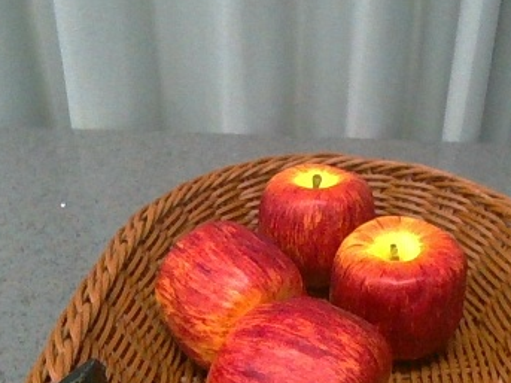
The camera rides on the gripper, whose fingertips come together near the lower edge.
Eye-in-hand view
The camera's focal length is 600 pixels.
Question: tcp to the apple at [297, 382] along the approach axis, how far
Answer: 8.4cm

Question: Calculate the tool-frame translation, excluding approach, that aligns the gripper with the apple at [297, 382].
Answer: Left: 0.8cm; down: 8.2cm

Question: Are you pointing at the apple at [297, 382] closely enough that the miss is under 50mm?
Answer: No

